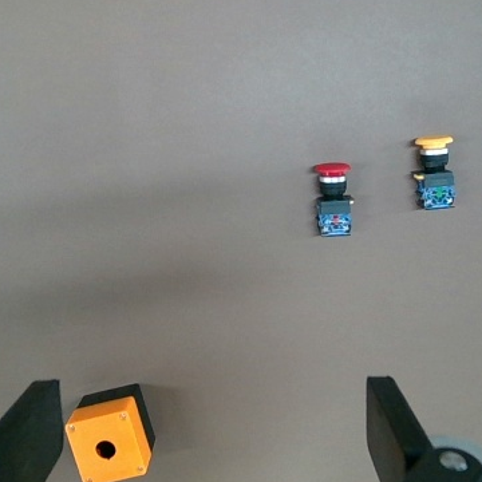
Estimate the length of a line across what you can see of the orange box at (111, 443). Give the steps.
True size ≈ 9.5 cm
Edge pixels: (100, 393), (120, 479)
Apparent size = √((120 - 100)² + (479 - 393)²) = 88 px
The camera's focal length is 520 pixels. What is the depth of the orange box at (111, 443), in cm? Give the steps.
Distance = focal length · true size / apparent size = 520 · 9.5 / 88 = 56.1 cm
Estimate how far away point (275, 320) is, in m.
0.603
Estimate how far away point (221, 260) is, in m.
0.593
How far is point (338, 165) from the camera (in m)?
0.559
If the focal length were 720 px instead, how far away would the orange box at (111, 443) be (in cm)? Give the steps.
Distance = focal length · true size / apparent size = 720 · 9.5 / 88 = 77.7 cm
